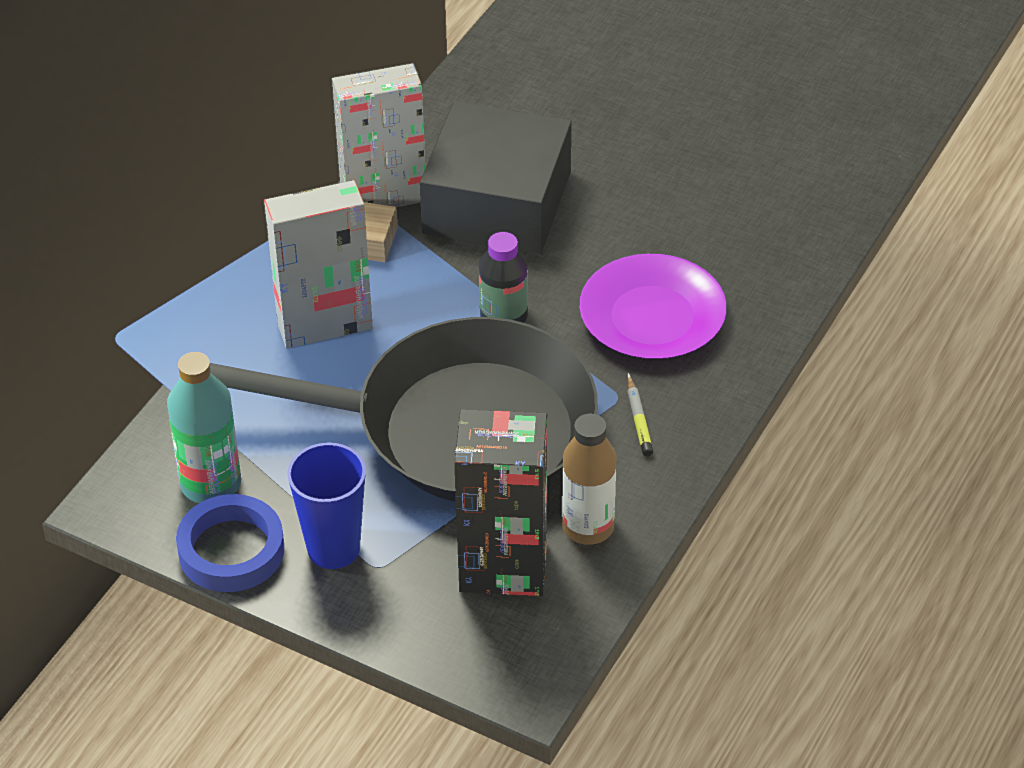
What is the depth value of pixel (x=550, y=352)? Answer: 2.66 meters
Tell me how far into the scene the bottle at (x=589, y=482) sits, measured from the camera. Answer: 2.46 meters
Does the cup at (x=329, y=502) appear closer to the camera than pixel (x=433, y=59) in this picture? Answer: yes
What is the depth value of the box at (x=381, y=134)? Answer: 2.77 meters
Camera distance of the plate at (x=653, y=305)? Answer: 2.74 meters
